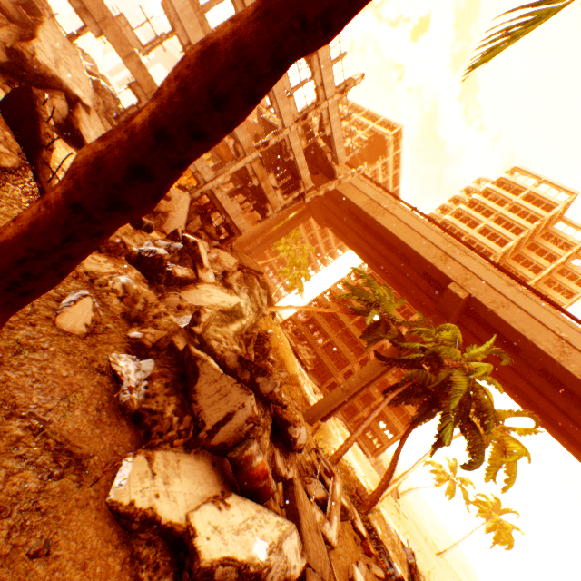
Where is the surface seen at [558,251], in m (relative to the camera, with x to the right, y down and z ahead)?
(41.53, -6.11, 44.97)

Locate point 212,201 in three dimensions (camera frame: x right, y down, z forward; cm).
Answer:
(-511, -583, 1912)

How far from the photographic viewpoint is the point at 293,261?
43969mm

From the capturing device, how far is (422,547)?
29.8 m

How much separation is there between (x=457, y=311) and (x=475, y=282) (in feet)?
11.3

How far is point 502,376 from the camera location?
28.7 metres

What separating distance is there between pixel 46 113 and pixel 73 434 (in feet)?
25.2

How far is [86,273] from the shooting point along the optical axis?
6.40 m

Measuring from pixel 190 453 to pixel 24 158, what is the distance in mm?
7483

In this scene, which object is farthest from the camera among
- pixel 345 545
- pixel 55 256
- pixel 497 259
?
pixel 497 259

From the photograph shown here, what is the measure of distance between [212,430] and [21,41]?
44.4 ft

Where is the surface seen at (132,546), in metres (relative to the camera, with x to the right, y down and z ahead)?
(-1.84, 2.97, 3.38)

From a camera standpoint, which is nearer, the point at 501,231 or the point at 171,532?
the point at 171,532

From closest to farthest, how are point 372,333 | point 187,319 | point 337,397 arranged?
point 187,319
point 372,333
point 337,397

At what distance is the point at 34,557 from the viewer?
2.58 meters

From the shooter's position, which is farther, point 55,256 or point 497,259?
point 497,259

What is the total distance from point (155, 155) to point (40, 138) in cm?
767

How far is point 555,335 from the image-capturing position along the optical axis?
20766 mm

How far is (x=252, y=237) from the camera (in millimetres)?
40312

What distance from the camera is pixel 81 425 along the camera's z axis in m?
3.83

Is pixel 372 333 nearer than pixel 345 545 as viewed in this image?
No

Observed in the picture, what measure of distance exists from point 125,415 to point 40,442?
4.42 ft

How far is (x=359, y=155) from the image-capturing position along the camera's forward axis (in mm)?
65375
